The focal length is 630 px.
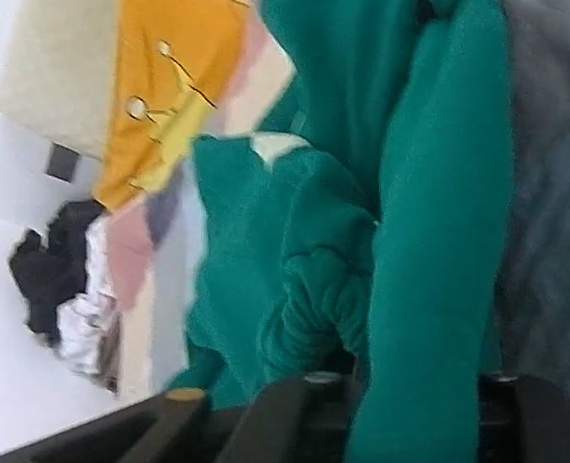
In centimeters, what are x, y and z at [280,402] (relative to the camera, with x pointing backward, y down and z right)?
(-9.3, 2.6, -0.1)

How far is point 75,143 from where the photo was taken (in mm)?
1554

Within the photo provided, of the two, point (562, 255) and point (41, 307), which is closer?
point (562, 255)

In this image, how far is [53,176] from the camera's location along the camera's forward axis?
1.794 metres

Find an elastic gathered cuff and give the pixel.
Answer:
(321, 320)

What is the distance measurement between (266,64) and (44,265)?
1.118 meters

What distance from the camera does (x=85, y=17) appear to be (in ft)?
4.278

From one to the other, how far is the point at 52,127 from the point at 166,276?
0.698m

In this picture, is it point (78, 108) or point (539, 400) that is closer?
point (539, 400)

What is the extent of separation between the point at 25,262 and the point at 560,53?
1.674m

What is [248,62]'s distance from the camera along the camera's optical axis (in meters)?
0.953

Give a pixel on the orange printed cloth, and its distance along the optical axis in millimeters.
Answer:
(166,76), 1208 millimeters

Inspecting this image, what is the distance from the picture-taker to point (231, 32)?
1109mm

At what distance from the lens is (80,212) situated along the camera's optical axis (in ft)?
5.799

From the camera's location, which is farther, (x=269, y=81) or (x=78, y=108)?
(x=78, y=108)

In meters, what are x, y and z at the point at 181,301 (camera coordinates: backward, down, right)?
(-0.950, 0.107, -0.161)

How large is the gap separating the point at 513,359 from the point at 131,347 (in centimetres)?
100.2

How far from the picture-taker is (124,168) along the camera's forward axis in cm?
139.2

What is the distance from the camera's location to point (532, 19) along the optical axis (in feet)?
1.144
